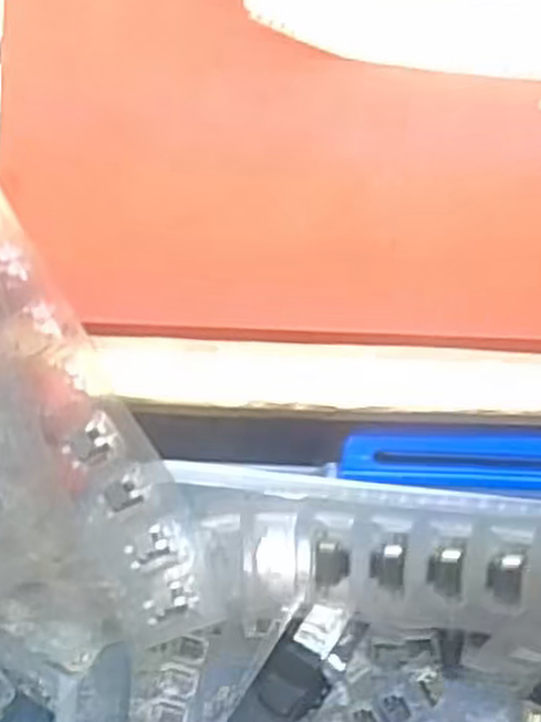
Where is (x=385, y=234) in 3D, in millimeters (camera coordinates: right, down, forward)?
(36, -38, 285)

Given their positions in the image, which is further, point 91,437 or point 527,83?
point 527,83

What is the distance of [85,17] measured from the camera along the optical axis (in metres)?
0.286

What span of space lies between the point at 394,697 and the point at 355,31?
21.1 centimetres

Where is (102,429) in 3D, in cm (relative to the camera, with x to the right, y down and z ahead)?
(-3.2, 1.3, 16.6)

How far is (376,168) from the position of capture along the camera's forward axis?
0.287 metres

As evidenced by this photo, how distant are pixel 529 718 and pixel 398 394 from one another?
0.120m

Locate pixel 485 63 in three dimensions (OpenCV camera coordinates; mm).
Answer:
(68, -92, 297)

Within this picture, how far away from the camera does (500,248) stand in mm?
290

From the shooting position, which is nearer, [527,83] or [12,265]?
[12,265]

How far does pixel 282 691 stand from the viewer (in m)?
0.286

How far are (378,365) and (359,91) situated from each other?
3.35 inches

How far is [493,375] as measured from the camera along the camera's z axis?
0.938 feet

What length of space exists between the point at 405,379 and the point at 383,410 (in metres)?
0.012

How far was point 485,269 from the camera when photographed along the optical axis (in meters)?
0.288

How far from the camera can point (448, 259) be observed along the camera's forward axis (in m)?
0.287

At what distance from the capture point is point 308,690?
286 millimetres

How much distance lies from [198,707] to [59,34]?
22.2 centimetres

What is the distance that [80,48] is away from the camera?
283 millimetres

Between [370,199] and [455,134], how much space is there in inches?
1.38
